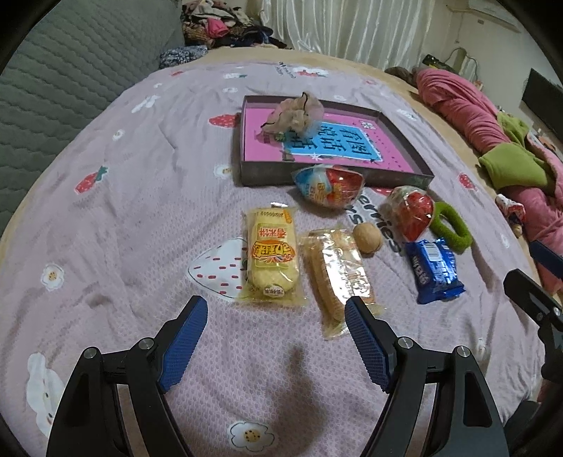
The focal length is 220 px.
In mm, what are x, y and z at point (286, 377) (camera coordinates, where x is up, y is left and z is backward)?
(-101, -6, -138)

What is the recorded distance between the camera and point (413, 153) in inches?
12.65

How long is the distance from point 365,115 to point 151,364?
1.748 feet

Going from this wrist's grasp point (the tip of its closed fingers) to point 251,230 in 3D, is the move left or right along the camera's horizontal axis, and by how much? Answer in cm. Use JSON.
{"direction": "left", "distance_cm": 2.4}

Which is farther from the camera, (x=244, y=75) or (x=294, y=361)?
(x=244, y=75)

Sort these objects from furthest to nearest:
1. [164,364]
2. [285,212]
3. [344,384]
[285,212] → [344,384] → [164,364]

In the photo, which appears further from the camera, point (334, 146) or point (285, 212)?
point (334, 146)

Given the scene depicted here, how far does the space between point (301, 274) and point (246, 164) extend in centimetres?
14.2

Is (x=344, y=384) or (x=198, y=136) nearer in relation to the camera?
(x=344, y=384)

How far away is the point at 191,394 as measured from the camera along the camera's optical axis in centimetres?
12.2

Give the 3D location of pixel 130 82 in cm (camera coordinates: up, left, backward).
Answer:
(64.1, 59.8, -54.0)

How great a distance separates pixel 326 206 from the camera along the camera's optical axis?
0.250m

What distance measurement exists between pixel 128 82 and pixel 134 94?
0.990 feet

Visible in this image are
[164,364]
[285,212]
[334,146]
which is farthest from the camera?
[334,146]

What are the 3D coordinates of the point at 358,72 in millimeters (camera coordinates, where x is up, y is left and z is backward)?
(880, -417, -825)

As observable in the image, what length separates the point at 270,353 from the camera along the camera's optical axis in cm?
14.9

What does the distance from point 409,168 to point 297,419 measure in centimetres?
39.4

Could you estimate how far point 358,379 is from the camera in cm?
13.7

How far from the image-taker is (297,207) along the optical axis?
0.799ft

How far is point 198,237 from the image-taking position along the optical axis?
19.9cm

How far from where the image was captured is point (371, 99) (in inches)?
19.18

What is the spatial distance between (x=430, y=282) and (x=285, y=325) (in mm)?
148

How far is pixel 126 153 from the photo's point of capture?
0.885 ft

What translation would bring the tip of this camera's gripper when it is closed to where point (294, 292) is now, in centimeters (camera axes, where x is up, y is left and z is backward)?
(-0.6, -1.3, -3.9)

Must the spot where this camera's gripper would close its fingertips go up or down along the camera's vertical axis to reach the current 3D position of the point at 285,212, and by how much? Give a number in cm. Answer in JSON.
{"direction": "up", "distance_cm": 6.1}

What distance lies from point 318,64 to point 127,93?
2.829ft

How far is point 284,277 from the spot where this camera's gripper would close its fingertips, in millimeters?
36
